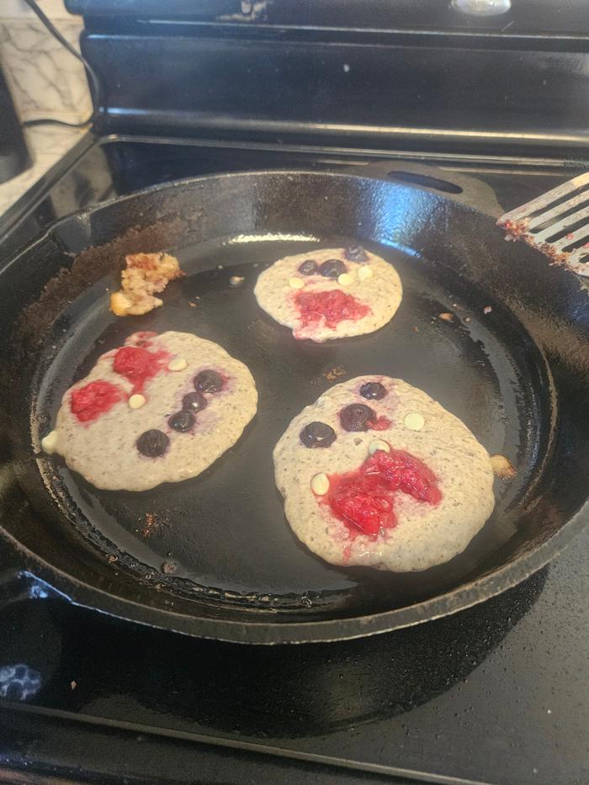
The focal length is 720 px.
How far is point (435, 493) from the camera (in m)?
0.335
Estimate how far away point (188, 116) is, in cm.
51.2
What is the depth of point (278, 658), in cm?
29.7
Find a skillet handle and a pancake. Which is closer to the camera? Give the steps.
Skillet handle: at (433, 182), depth ≈ 44.2 cm
Pancake: at (386, 482), depth ≈ 33.8 cm
Compare the depths: 33.8 < 44.2
Answer: pancake
